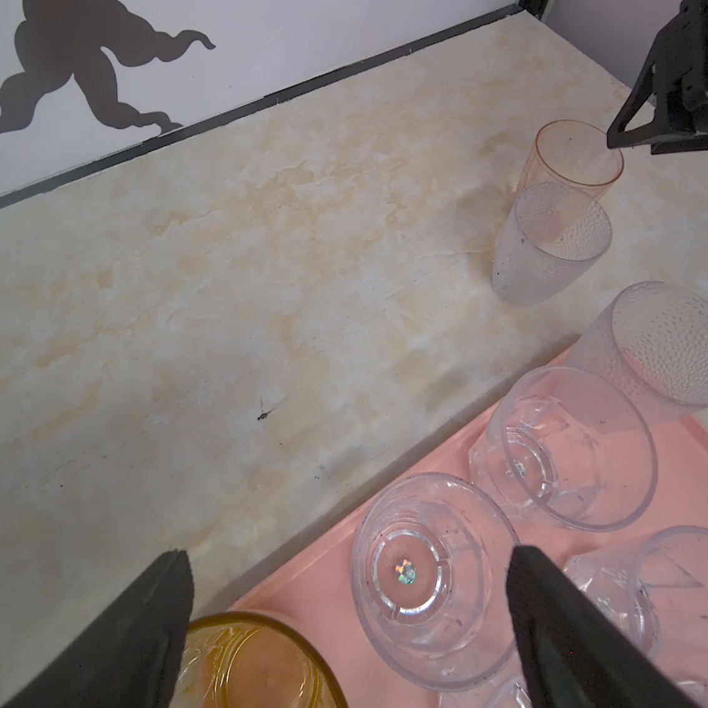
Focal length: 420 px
Projected onto the approach axis, the distance from the fingertips to the pink tray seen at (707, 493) comes to 161 millimetres.
Relative to the gripper, the pink tray is on the right.
